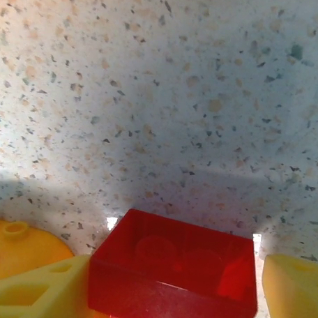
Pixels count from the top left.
Question: Distance of the red lego seen at <175, 268> from the lens? Report lengths in cm. Leave out the unit.
Answer: 8.2

